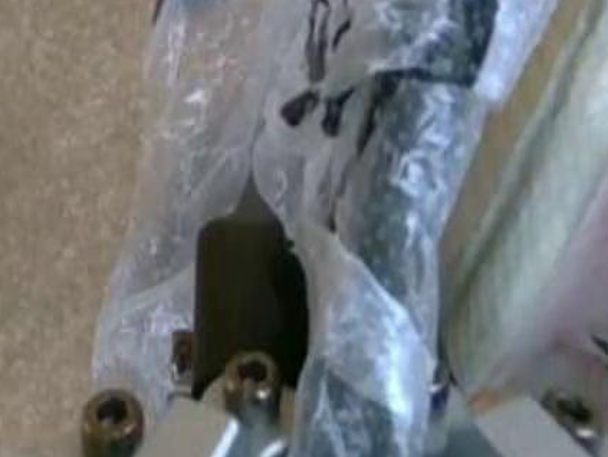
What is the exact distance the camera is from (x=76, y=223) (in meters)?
0.381

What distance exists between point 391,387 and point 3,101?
1.207ft

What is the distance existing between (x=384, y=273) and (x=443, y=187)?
0.45 inches

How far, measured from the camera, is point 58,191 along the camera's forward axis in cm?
38.5

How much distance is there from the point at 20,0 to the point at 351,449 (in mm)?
396

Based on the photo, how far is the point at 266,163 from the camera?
12.5 cm

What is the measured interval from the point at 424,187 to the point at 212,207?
5.4cm

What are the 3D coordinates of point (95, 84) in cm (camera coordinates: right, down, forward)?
(-12.5, -6.5, 40.6)

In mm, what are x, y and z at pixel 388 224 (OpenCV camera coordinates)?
(11, 0, 93)

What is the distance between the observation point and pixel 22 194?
38.3 cm

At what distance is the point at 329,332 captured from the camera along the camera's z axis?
0.092m

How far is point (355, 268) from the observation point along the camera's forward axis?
0.093 m

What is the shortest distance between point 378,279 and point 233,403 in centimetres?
2.7

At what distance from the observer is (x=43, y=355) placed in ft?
1.177

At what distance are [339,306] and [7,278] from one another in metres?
0.322

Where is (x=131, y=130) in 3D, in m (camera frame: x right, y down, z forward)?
(-0.101, -0.043, 0.401)

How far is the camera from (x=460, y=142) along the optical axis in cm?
9.5

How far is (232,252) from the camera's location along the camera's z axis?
4.80 inches
